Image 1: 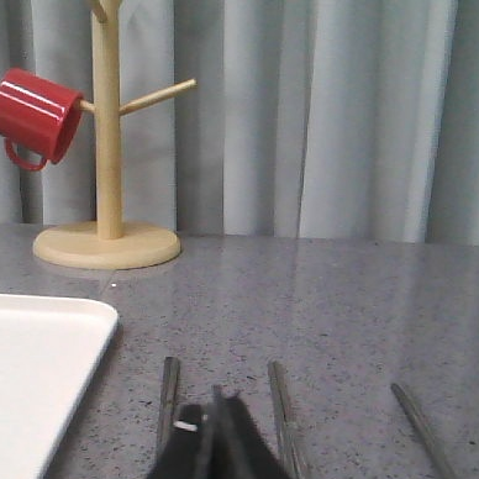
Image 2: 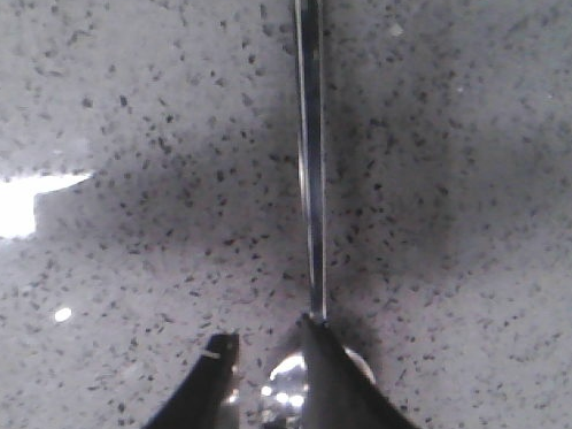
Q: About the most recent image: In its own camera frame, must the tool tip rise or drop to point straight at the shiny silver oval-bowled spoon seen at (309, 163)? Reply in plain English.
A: For the jaws to point directly at the shiny silver oval-bowled spoon seen at (309, 163), the camera frame direction is up.
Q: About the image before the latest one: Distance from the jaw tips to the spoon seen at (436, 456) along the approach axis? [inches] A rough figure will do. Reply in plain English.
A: The approach-axis offset between the TCP and the spoon seen at (436, 456) is 6 inches.
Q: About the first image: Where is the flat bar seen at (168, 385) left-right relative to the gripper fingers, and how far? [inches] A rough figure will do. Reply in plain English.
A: The side-to-side move that centers the gripper on the flat bar seen at (168, 385) is 1 inch to the left.
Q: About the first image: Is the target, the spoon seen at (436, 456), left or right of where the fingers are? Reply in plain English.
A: The spoon seen at (436, 456) is positioned to the gripper's right.
